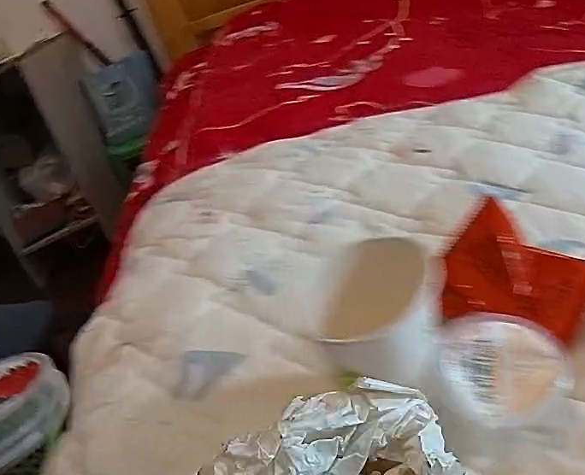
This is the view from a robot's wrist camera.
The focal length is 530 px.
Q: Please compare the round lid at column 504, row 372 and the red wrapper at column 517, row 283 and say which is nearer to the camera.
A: the round lid
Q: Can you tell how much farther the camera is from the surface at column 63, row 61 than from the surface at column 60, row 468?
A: 137.5 centimeters
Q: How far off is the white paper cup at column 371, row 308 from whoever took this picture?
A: 23.5 centimeters
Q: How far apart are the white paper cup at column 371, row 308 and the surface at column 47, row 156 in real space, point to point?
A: 170.4 centimeters
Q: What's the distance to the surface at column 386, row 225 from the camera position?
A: 43.2 centimeters
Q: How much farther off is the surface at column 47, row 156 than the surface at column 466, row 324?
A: 140.1 centimeters
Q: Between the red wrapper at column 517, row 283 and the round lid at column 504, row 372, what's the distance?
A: 6.1 centimeters
